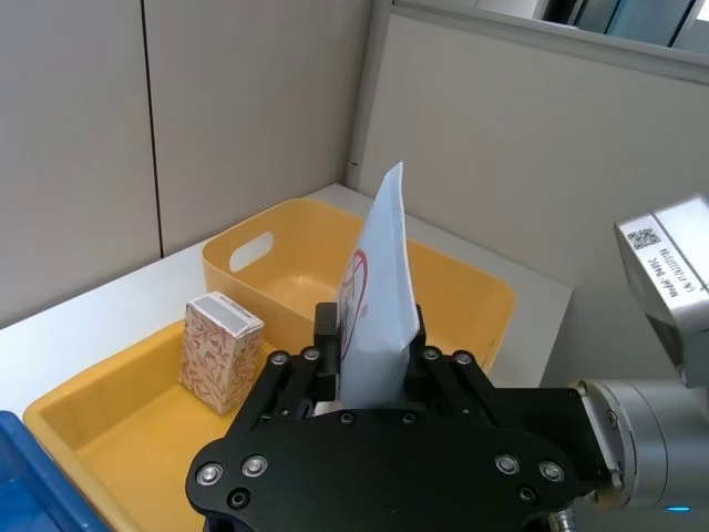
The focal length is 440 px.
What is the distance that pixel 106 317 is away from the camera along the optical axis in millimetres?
497

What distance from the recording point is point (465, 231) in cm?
81.7

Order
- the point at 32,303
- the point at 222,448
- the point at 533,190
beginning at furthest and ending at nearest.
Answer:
1. the point at 533,190
2. the point at 32,303
3. the point at 222,448

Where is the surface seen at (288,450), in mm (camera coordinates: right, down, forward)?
(-16, 43, 105)

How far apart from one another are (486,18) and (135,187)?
0.56 meters

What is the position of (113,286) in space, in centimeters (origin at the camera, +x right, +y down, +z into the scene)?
(-30.0, 2.0, 54.1)

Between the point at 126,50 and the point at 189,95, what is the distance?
0.09 meters

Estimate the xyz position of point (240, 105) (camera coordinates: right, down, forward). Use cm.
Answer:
(-15.7, -22.7, 60.0)

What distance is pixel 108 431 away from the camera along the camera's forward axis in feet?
1.24

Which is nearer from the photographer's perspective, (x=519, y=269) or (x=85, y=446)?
(x=85, y=446)

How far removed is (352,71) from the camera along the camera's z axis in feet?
2.59

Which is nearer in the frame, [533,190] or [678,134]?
[678,134]

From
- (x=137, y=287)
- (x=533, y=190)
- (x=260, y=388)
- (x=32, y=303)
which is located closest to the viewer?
(x=260, y=388)

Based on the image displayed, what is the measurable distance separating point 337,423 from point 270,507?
0.090 feet

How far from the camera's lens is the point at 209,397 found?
1.345 feet

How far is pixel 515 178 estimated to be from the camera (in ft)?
2.39

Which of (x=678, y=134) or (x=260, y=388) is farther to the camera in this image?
(x=678, y=134)

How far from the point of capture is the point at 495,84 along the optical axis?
0.69m

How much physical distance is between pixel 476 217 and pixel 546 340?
0.926 ft

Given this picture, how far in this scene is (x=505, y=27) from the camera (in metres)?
0.65

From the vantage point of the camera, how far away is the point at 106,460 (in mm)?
359

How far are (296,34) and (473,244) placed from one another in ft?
1.50

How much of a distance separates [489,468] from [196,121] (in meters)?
0.56
